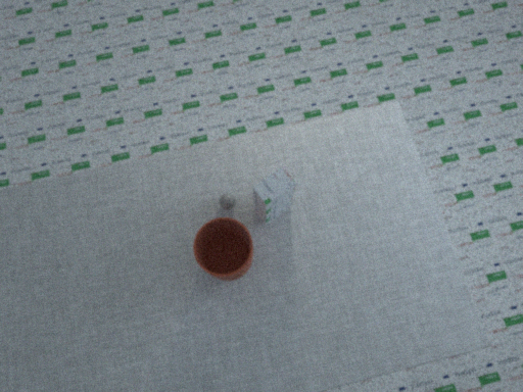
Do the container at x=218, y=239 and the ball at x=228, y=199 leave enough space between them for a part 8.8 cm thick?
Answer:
no
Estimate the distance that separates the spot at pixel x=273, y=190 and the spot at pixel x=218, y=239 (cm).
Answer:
about 22.9 cm
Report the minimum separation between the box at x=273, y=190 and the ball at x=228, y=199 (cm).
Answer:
about 4.5 cm
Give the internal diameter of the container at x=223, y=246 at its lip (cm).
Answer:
about 11.0 cm
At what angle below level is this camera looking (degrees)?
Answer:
about 73 deg
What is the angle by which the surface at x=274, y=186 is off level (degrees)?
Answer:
about 0 deg
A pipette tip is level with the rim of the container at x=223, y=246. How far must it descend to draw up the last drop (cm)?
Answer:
about 13.8 cm
